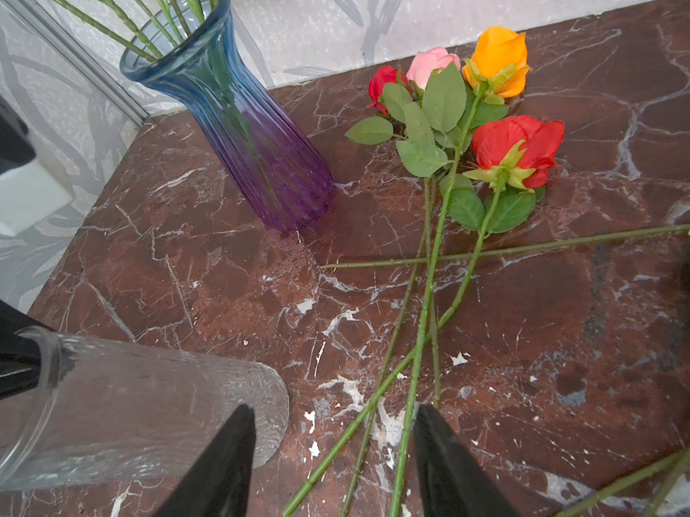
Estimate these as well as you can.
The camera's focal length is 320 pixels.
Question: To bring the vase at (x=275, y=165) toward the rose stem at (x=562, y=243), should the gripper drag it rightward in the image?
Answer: Yes.

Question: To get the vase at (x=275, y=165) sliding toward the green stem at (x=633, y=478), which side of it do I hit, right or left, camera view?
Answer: Left.

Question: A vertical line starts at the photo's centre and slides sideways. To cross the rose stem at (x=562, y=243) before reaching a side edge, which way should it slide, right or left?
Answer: Right.

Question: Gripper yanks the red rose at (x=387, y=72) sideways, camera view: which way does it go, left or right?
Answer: Left.

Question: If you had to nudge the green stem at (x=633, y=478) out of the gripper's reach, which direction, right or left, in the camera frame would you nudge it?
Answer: Right.

